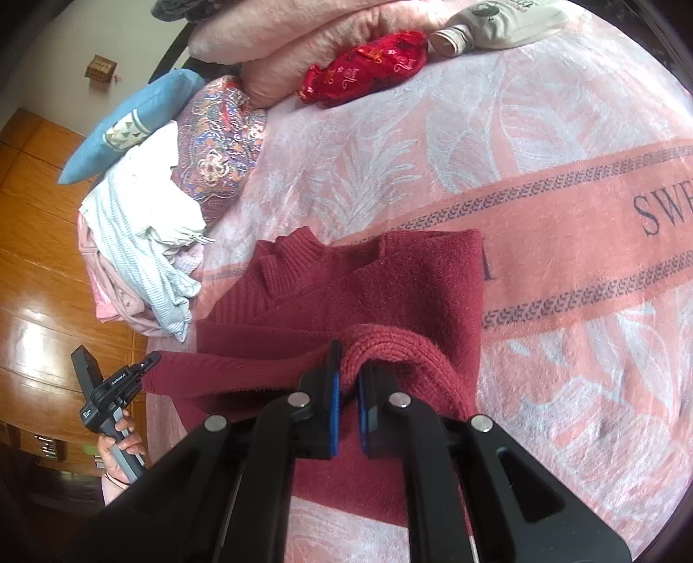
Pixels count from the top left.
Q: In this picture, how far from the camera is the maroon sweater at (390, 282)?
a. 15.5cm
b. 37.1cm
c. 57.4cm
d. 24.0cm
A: d
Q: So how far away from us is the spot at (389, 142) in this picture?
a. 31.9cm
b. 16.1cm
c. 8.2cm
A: a
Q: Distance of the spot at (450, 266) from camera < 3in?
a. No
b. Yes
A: a
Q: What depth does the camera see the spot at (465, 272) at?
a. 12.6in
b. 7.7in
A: b
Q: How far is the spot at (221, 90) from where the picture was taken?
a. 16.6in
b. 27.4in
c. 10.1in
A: a
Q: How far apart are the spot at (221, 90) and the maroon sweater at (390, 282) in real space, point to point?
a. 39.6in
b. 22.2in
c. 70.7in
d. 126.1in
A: b
